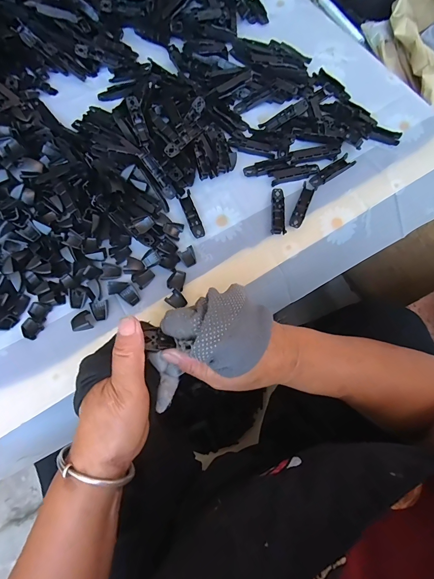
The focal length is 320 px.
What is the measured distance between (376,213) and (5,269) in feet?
1.458

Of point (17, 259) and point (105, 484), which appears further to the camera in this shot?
point (17, 259)

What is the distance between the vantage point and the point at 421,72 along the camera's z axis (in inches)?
20.98

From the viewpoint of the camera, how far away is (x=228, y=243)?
1.249 ft

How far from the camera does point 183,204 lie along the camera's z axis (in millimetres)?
389

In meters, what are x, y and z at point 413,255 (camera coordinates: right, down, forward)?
(0.413, -0.073, 0.659)

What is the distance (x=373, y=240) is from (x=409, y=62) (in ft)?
1.364

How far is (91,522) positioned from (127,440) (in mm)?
59

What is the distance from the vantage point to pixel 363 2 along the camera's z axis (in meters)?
0.623

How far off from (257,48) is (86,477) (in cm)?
55.8

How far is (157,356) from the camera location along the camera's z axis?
10.25 inches

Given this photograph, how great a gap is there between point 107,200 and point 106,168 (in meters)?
0.051

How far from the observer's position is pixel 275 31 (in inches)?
19.39

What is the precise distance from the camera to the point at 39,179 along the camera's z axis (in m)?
0.376

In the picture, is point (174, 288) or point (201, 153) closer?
point (174, 288)

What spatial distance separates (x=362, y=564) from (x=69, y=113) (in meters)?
0.554

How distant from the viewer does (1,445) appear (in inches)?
12.60

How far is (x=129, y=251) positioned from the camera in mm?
377

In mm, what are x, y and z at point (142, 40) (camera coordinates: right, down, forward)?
(-114, -382, 488)

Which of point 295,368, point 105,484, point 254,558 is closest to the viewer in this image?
point 254,558

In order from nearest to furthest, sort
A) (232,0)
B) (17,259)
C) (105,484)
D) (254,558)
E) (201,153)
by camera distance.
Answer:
(254,558), (105,484), (17,259), (201,153), (232,0)

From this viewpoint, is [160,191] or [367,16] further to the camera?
[367,16]

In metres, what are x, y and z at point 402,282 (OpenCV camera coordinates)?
(0.421, -0.016, 0.711)
